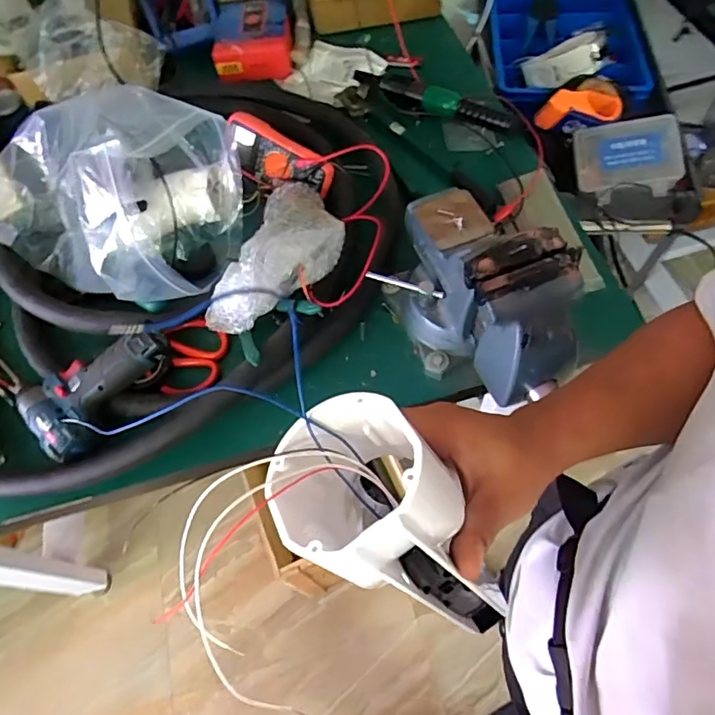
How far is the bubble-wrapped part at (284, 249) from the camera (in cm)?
67.6
